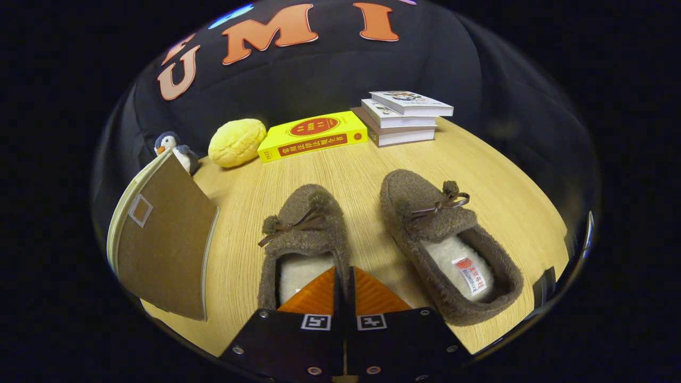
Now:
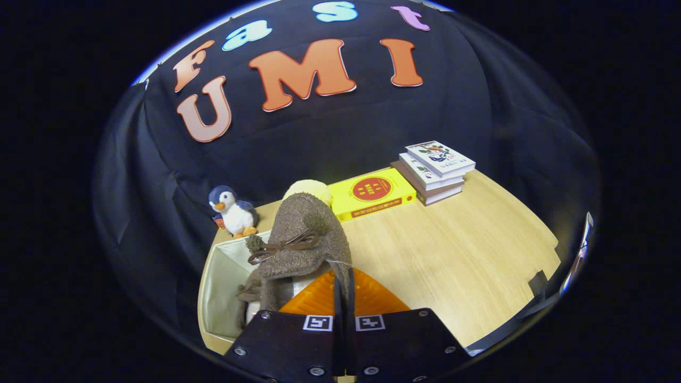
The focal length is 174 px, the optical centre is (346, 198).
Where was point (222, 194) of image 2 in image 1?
[164, 139]
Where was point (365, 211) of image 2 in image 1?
[296, 148]
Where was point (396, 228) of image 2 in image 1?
[329, 169]
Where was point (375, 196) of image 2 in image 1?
[314, 132]
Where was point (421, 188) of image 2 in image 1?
[375, 126]
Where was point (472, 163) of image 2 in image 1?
[449, 107]
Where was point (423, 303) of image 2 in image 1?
hidden
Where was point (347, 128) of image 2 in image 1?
[304, 73]
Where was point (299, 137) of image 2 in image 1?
[253, 84]
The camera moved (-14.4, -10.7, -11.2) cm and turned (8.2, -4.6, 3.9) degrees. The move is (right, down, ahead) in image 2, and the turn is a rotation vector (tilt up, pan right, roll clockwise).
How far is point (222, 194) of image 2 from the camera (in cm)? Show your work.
Match in image 1: (164, 139)
Lens distortion: too large to triangulate
Depth by eye ≈ 46.6 cm
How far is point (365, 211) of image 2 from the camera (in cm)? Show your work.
Match in image 1: (296, 148)
Lens distortion: too large to triangulate
Depth by eye ≈ 50.7 cm
